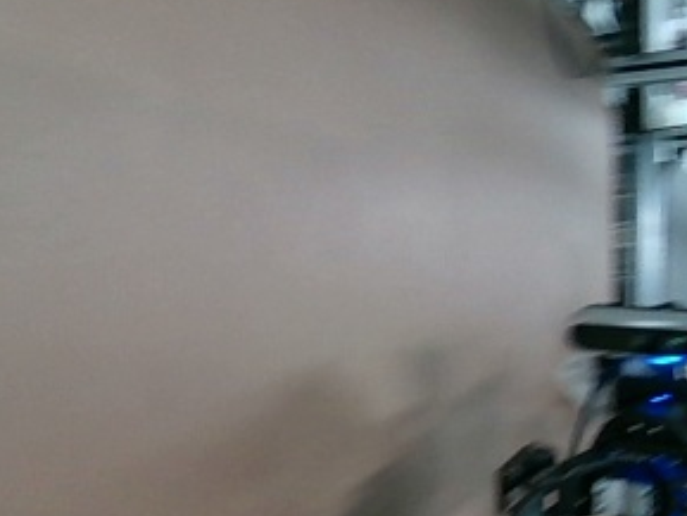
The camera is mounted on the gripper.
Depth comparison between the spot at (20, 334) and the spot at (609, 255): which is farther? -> the spot at (609, 255)
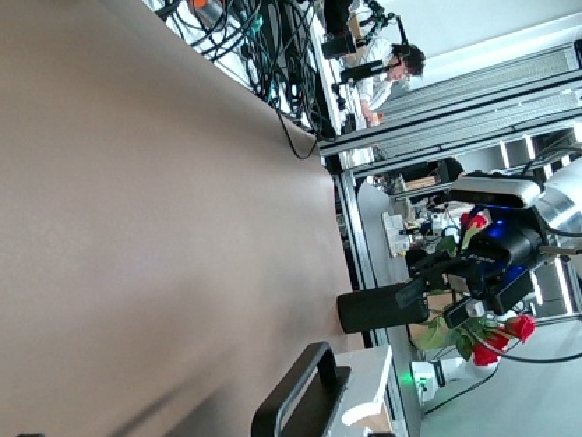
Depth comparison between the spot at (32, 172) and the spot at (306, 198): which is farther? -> the spot at (306, 198)
